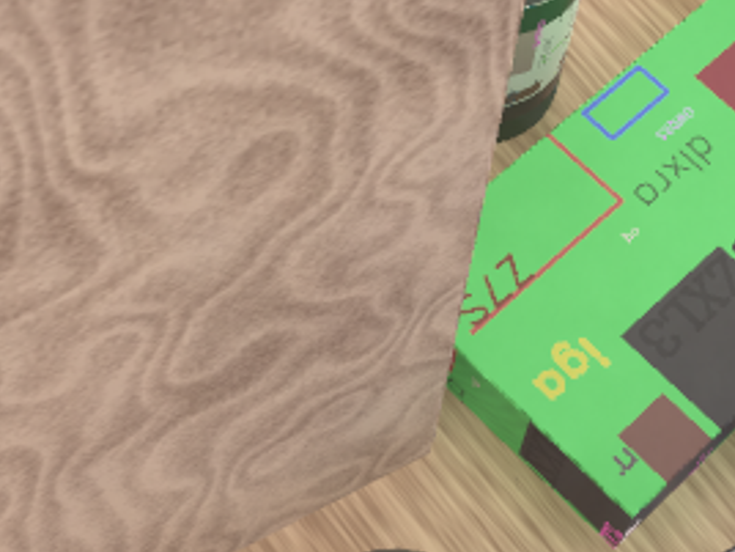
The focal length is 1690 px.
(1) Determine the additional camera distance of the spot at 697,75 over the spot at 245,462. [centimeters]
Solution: 11.4
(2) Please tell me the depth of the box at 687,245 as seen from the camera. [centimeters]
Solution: 56.1
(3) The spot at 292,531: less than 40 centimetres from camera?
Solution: No
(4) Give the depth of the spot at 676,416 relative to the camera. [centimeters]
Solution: 53.3
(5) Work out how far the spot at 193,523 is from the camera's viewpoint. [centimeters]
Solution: 49.8
